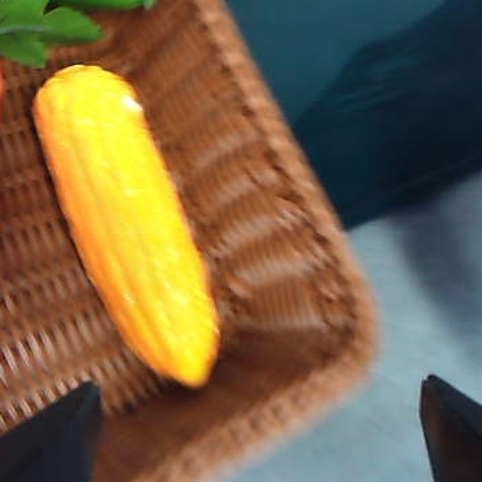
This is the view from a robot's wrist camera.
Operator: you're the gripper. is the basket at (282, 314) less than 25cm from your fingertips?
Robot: Yes.
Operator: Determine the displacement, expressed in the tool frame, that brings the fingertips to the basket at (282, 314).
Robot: 0.8cm right, 6.0cm down, 15.4cm forward.
